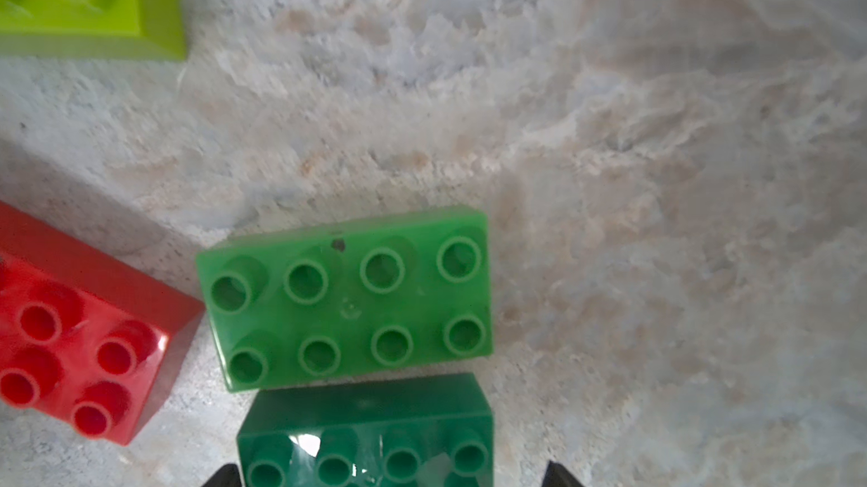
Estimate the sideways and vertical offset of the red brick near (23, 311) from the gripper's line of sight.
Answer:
7.9 cm left; 4.3 cm up
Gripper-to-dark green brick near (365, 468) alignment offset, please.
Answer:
0.6 cm left; 0.3 cm up
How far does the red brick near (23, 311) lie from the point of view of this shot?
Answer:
around 8.0 cm
